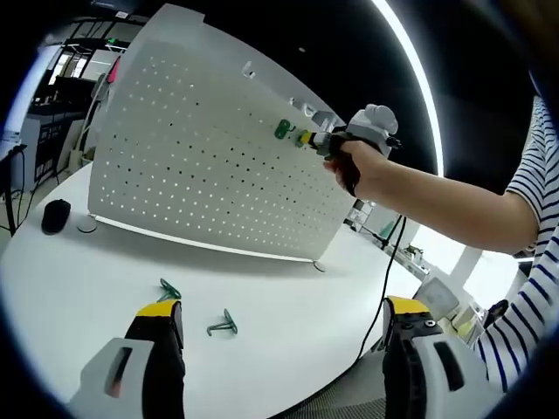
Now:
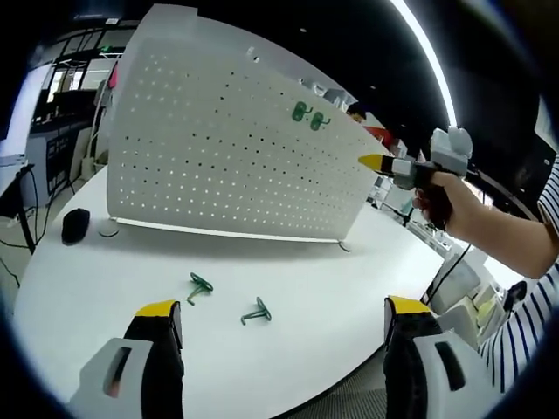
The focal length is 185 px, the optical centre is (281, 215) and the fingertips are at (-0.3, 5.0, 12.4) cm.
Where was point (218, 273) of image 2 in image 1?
[187, 282]
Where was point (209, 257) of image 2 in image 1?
[180, 266]
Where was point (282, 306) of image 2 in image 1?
[249, 321]
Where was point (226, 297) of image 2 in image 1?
[193, 306]
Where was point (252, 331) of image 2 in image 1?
[218, 343]
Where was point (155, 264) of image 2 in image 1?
[128, 266]
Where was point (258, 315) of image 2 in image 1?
[224, 327]
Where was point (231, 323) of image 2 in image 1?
[196, 333]
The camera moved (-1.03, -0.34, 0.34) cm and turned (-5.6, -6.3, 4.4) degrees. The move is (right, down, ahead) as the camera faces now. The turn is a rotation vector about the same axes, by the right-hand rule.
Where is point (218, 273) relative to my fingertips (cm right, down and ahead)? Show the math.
In image 1: (187, 282)
Lens distortion: too large to triangulate
Estimated depth ≈ 30.6 cm
Right of the camera ≈ -11.3 cm
Down from the camera ≈ 10.5 cm
From the fingertips = (right, down, depth) - fingertips = (-11.3, 10.5, 30.6) - (-0.3, 5.0, 12.4) = (-11.0, 5.5, 18.2) cm
Is that point where the fingertips would close? no
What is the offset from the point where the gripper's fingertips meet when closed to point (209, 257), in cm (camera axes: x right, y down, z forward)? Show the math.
In image 1: (180, 266)
Lens distortion: too large to triangulate
Estimated depth ≈ 33.2 cm
Right of the camera ≈ -13.9 cm
Down from the camera ≈ 8.2 cm
From the fingertips = (right, down, depth) - fingertips = (-13.9, 8.2, 33.2) - (-0.3, 5.0, 12.4) = (-13.6, 3.2, 20.8) cm
Is that point where the fingertips would close? no
